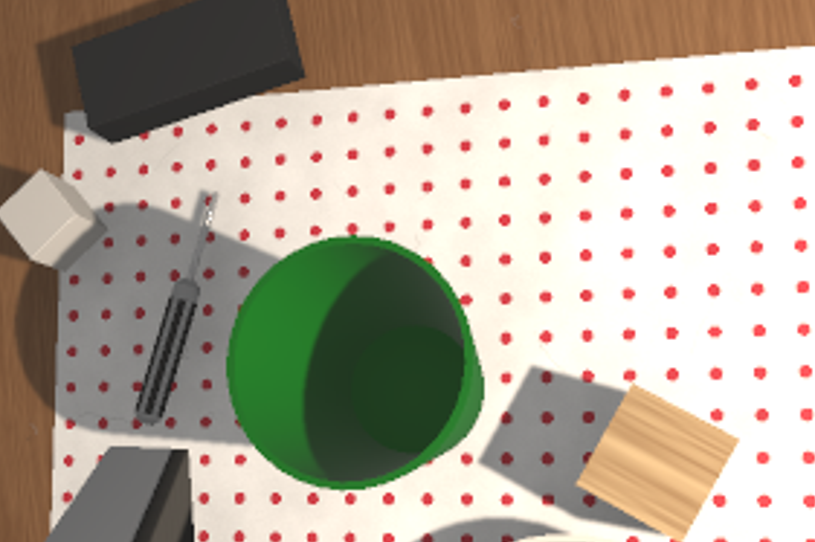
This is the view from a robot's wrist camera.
lateral correction for the block at (50, 221) (cm): left by 18
fingertip-to-cup distance (cm): 36
approach-axis distance from the gripper tips to the block at (656, 462) (cm): 26
forward gap from the fingertips along the gripper's pointing direction to the block at (189, 62) (cm): 41
the block at (656, 462) lateral position vs fingertips (cm): right by 8
hand lateral shift for the screwdriver (cm): left by 12
the block at (50, 221) forward distance from tips along the gripper's pointing direction (cm): 39
fingertip-to-point at (326, 294) distance (cm): 31
